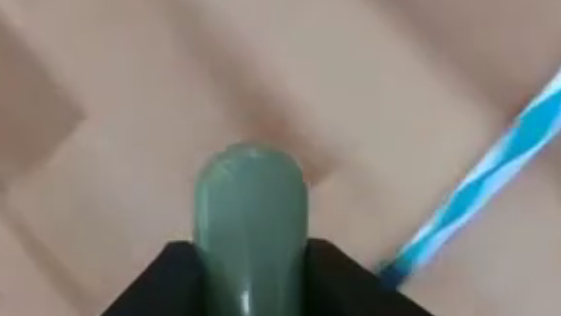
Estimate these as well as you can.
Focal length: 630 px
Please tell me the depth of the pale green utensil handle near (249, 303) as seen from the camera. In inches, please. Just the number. 3.7
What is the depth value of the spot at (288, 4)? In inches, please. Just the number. 6.8
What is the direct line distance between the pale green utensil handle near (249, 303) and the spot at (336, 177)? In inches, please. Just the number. 3.2
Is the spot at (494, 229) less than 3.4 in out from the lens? no
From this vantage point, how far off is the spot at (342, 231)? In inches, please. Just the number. 6.7
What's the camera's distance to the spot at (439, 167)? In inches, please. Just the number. 6.7
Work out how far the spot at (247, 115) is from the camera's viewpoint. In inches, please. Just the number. 6.7
